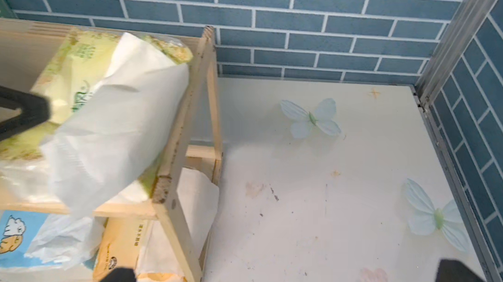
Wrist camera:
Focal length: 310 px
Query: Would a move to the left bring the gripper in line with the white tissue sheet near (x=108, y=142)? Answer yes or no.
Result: Yes
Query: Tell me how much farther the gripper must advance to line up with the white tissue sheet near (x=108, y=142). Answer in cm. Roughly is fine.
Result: 9 centimetres
